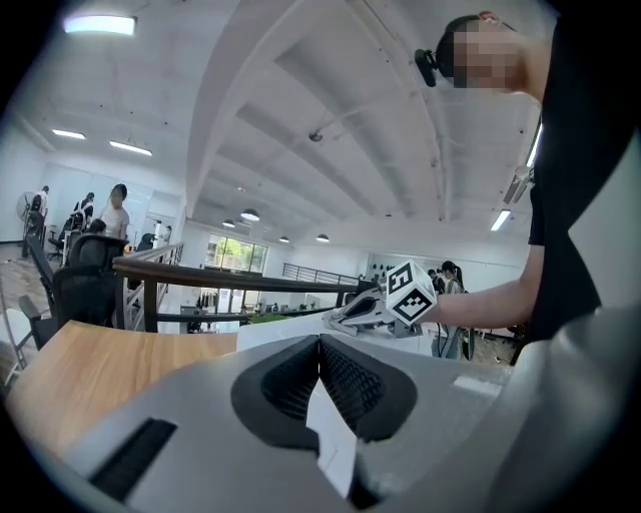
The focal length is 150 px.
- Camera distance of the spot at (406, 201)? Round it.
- 421 centimeters
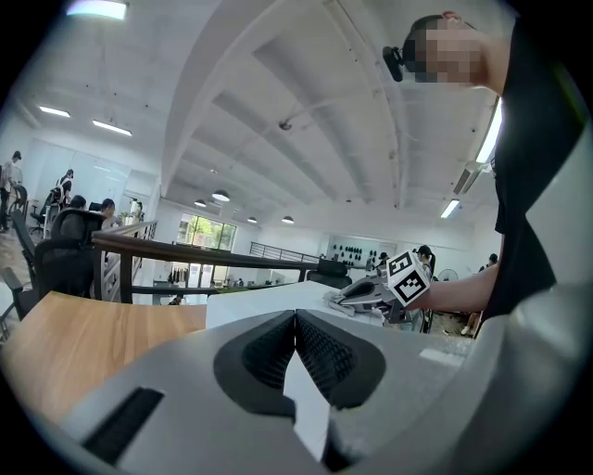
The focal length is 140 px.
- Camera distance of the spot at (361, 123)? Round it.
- 204 centimeters
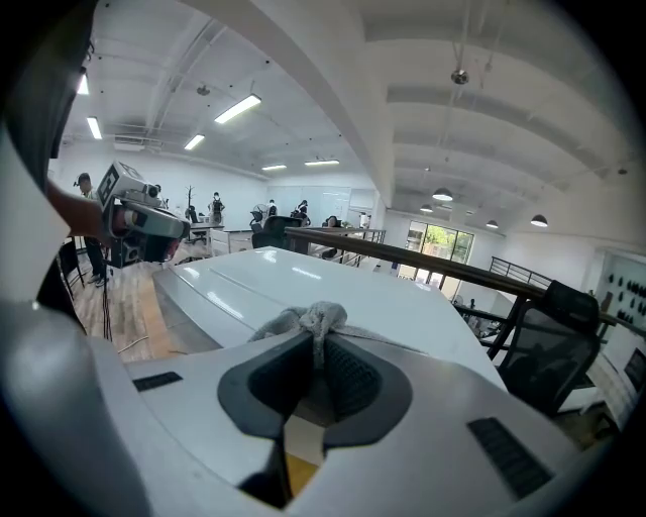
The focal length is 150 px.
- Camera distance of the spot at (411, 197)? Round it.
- 581 centimeters
